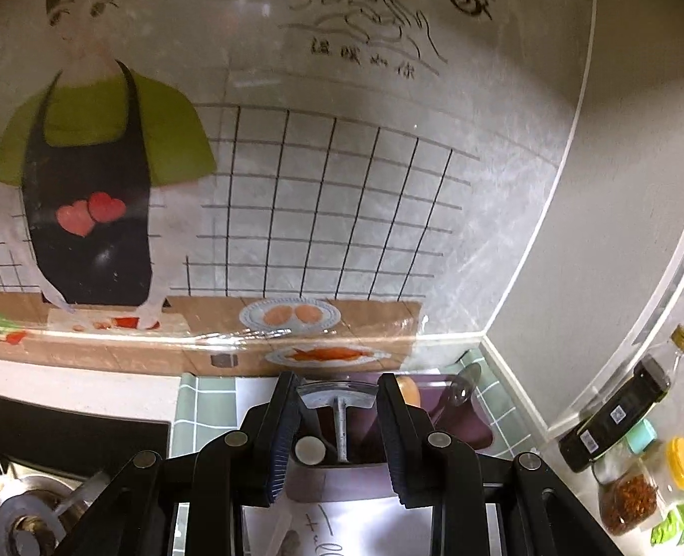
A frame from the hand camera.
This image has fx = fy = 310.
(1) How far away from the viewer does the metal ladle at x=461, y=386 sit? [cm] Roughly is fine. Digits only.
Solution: 28
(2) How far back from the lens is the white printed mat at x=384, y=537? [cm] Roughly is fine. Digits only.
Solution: 23
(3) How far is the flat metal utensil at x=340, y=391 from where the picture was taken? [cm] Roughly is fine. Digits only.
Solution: 13
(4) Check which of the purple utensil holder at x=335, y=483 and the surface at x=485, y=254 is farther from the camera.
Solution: surface at x=485, y=254
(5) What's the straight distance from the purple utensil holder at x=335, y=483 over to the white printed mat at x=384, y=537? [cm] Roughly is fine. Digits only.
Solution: 10
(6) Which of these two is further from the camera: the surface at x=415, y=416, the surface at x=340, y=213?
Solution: surface at x=340, y=213
